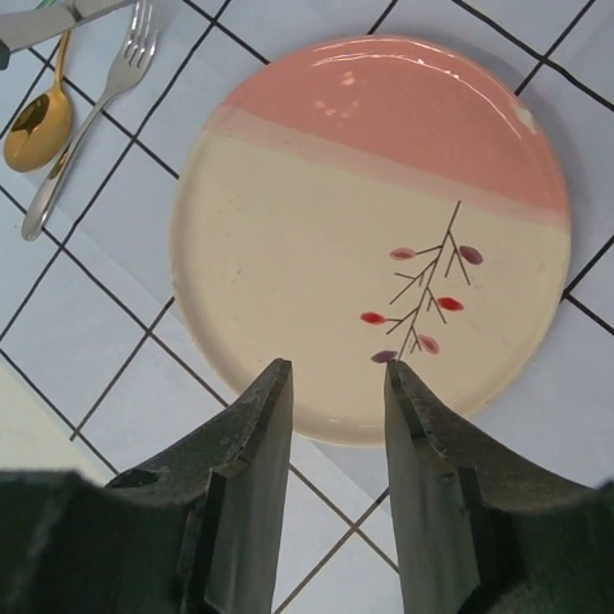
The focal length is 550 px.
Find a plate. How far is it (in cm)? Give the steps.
Position in the image: (372, 220)
Opposite edges: (204, 126), (536, 348)
Apparent size = √((536 − 204)² + (348 − 126)²) = 399 px
Actual size ≈ 21.0 cm
Depth = focal length × actual size ÷ apparent size = 550 × 21.0 ÷ 399 = 28.9 cm
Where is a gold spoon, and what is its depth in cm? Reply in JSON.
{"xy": [40, 128], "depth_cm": 32.8}
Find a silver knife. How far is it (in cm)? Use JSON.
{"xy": [26, 28], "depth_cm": 26.3}
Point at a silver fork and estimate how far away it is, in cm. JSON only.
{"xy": [131, 64], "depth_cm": 32.8}
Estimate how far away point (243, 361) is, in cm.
30.7
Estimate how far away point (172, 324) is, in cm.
32.5
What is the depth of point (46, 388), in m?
0.350
